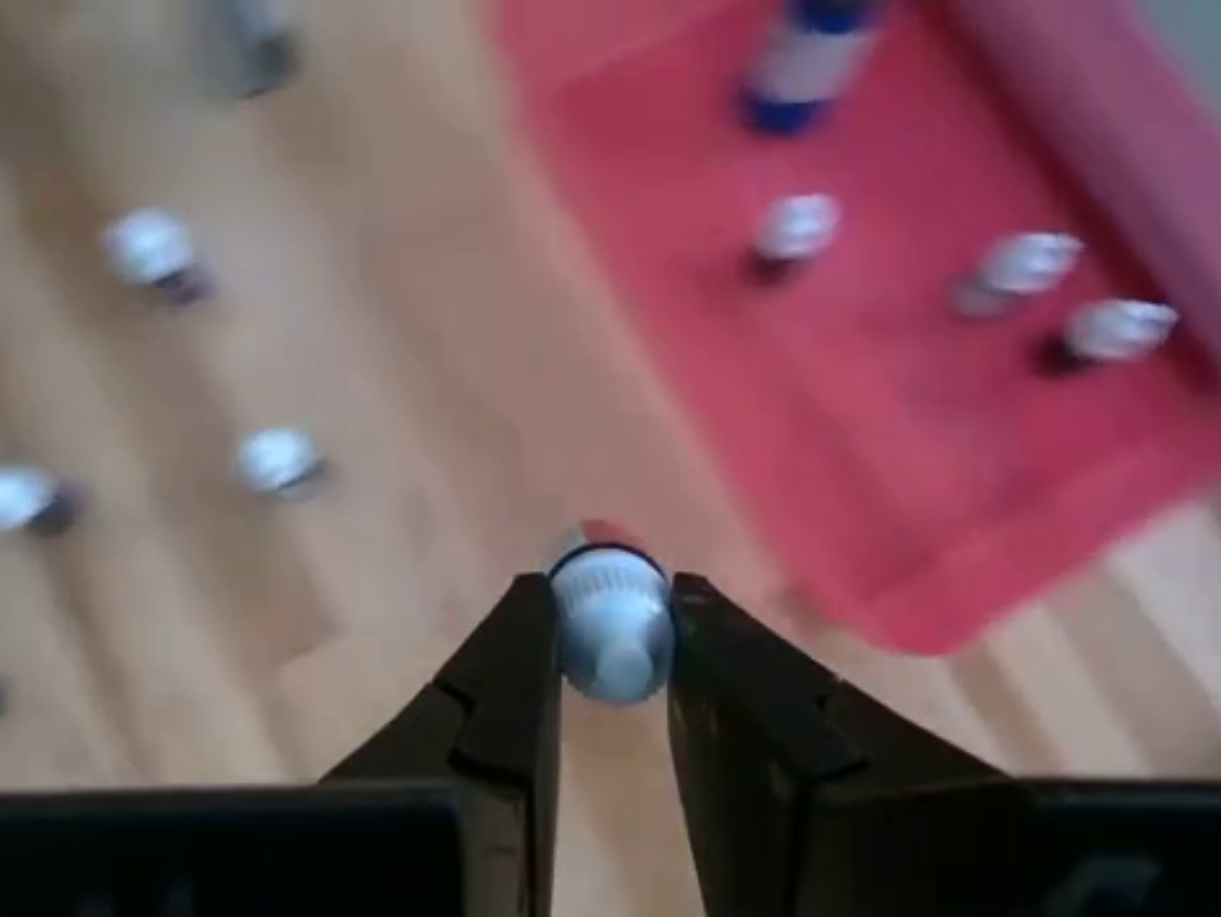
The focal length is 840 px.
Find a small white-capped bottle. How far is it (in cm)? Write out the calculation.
Location: (1029, 261)
Opposite edges: (1002, 241), (1029, 296)
Apparent size = √((1029 - 1002)² + (296 - 241)²) = 61 px
Physical size ≈ 2.2 cm
Depth = focal length × physical size / apparent size = 840 × 2.2 / 61 = 30.3 cm
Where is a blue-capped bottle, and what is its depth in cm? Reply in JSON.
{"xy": [807, 65], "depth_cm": 28.6}
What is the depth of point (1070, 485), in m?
0.303
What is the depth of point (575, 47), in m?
0.337
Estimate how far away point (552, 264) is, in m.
0.321
